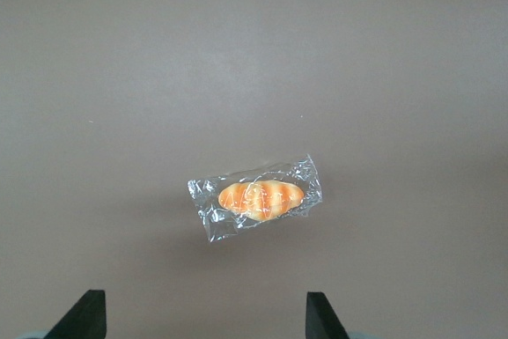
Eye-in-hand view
Input: aim check on the wrapped bread roll, tolerance 4 cm
Format: JSON
Output: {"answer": false}
Input: The wrapped bread roll — how far ahead of the fingertips along the approach axis in cm? Format: JSON
Output: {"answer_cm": 36.9}
